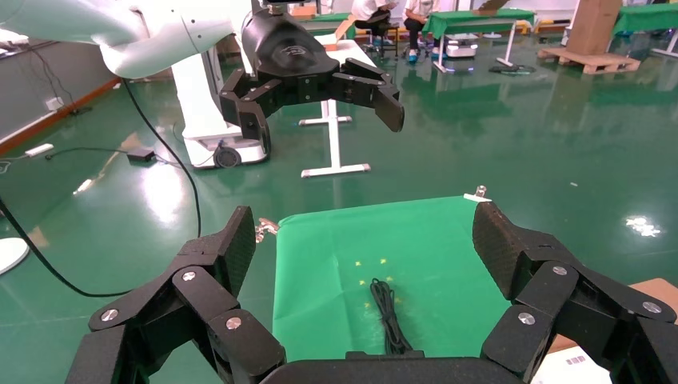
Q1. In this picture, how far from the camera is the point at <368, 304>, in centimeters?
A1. 71.7 centimeters

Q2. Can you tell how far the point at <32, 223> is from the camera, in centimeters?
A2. 108.8 centimeters

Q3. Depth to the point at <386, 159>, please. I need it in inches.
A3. 53.6 inches

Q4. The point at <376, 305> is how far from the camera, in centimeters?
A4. 71.5 centimeters

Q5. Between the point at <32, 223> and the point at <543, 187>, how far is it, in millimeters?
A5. 1624 millimeters

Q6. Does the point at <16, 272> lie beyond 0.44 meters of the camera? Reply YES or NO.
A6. YES

